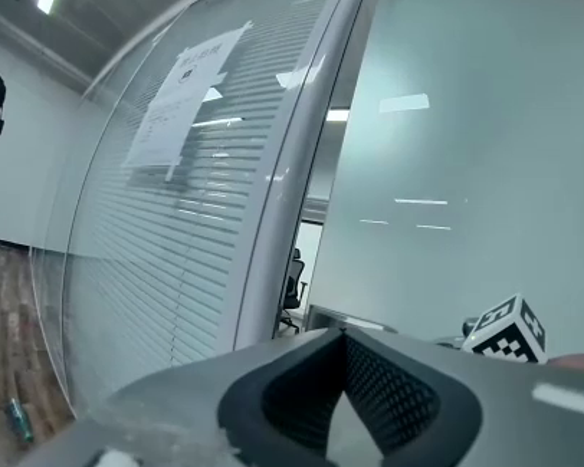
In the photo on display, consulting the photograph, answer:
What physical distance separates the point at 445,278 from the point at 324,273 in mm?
218

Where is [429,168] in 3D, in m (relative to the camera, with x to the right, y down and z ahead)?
(0.253, -0.120, 0.341)

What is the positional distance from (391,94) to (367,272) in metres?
0.40

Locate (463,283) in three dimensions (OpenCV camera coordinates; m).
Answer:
(0.282, 0.091, 0.290)

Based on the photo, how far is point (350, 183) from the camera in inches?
16.05

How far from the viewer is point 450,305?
0.970ft

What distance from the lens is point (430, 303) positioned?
12.28 inches

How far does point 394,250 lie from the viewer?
354mm

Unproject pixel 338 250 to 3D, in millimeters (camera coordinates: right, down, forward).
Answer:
(87, 33, 402)

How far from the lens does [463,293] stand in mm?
288

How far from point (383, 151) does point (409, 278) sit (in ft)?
0.82

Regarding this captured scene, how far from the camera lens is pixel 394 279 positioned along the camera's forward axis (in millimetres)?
348

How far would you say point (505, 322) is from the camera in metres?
0.14

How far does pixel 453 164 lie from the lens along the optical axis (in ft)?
1.06

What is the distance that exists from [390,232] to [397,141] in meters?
0.19

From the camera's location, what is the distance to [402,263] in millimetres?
345
